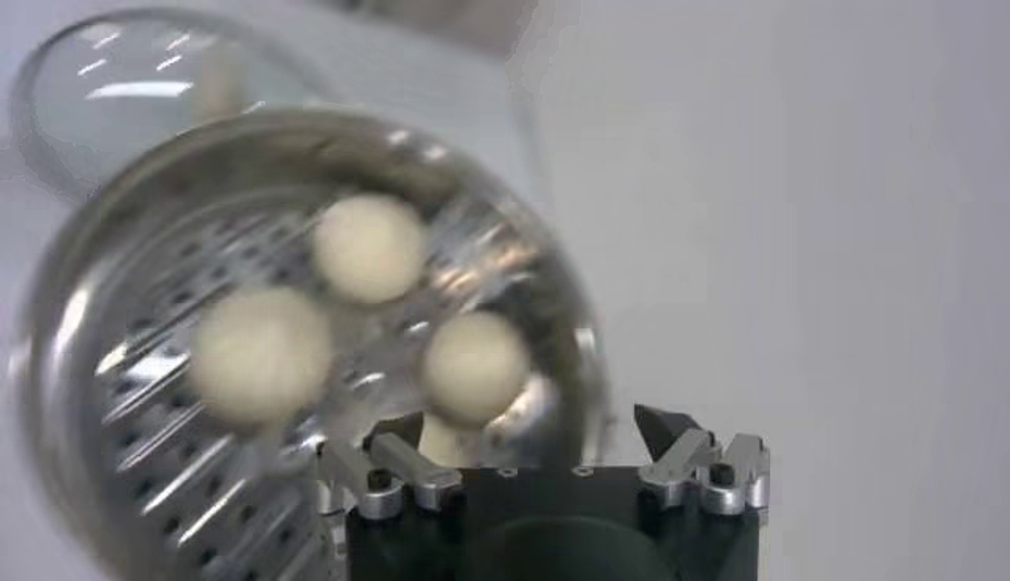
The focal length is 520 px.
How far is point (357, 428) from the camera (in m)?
0.320
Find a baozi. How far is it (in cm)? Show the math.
Position in the image: (262, 351)
Opposite edges: (262, 288), (262, 422)
Size in pixels = 422 - 288 = 134 px
Physical size ≈ 7.1 cm
Distance = focal length · physical size / size in pixels = 520 · 7.1 / 134 = 27.6 cm
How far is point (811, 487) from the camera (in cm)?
42.2
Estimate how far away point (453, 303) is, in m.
0.373
